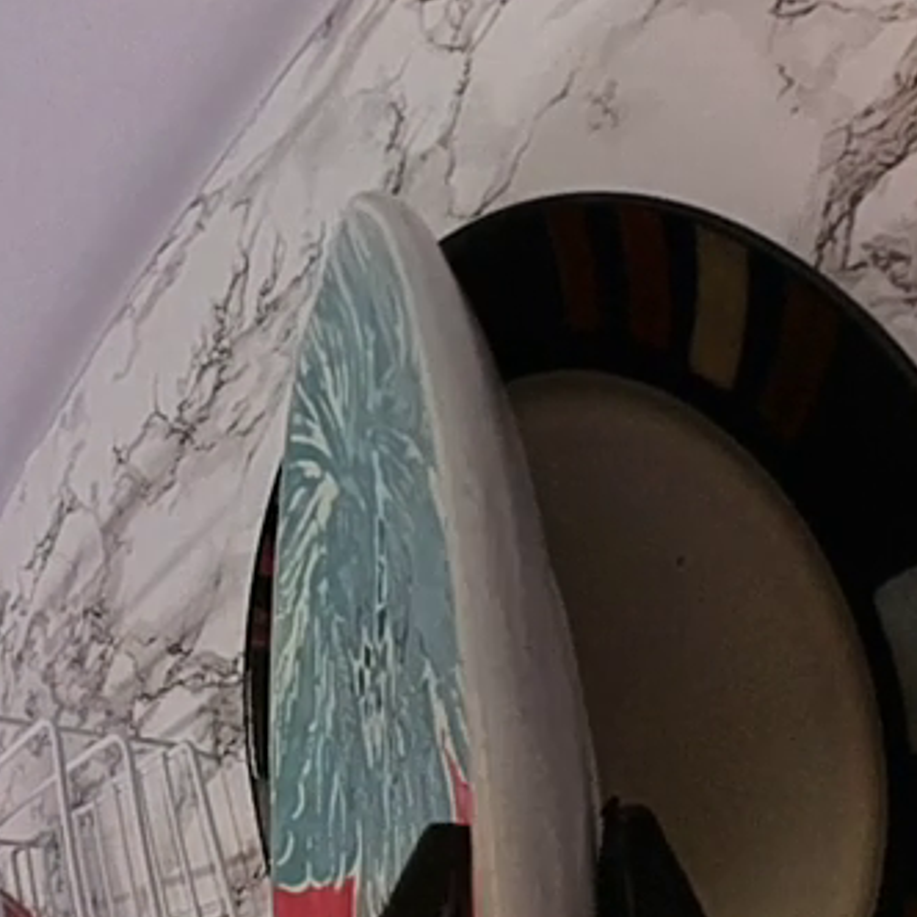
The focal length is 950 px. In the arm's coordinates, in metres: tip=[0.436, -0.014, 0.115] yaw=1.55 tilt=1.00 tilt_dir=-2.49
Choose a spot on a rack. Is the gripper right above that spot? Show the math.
Rack: pixel (111, 832)
Where the gripper would land: (798, 775)
Offset right in the picture ≈ -0.391 m
Offset up in the picture ≈ -0.084 m
Picture right, in the arm's axes = (cos(yaw), sin(yaw)) = (cos(1.55), sin(1.55)) = (0.021, 1.000)
Picture up, in the arm's axes = (-sin(yaw), cos(yaw)) = (-1.000, 0.021)
Move = offset right · picture right + offset up · picture up = -0.391 · (0.021, 1.000) + (-0.084) · (-1.000, 0.021) = (0.076, -0.393) m
Target = tip + move = (0.436, -0.014) + (0.076, -0.393) = (0.512, -0.407) m
Length of the move = √(0.076² + (-0.393)²) = 0.400 m
Lined up (within 0.02 m)? 0.400 ≥ 0.02, so no
